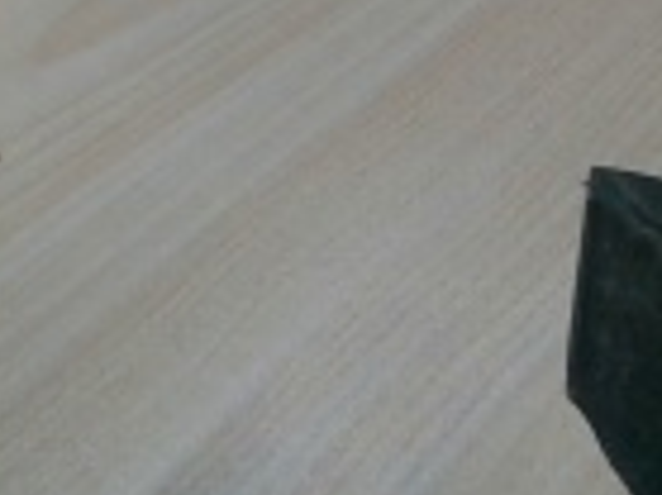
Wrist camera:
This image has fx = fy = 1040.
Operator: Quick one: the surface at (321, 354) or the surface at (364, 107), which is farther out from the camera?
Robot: Probably the surface at (364, 107).
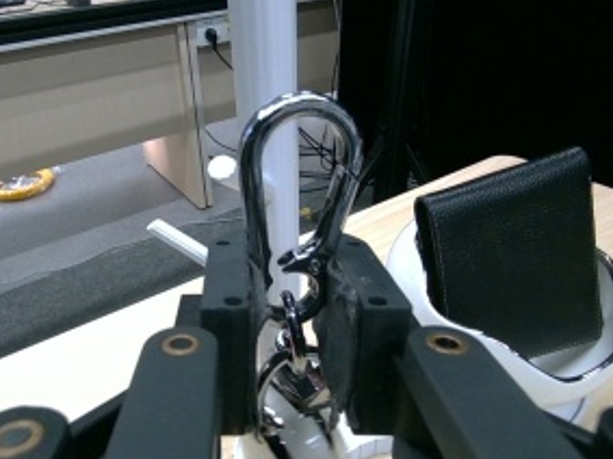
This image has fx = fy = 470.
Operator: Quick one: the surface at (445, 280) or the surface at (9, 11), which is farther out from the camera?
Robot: Probably the surface at (9, 11).
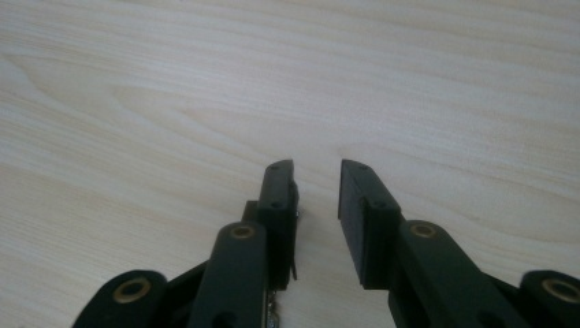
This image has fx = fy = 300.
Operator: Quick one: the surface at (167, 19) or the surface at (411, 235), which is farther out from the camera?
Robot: Probably the surface at (167, 19).
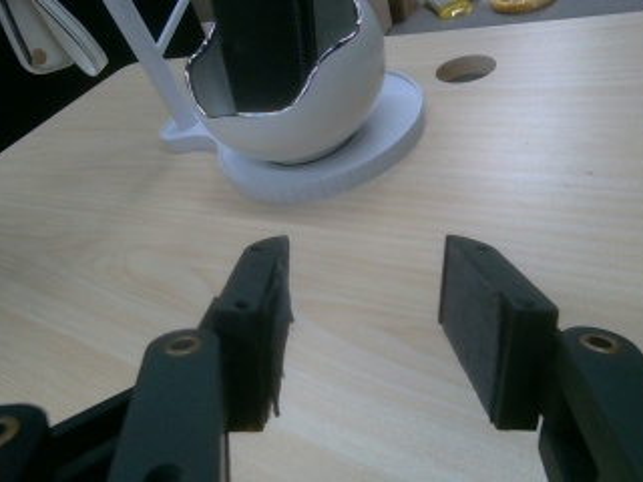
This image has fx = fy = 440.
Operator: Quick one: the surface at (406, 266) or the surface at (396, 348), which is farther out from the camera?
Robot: Probably the surface at (406, 266).
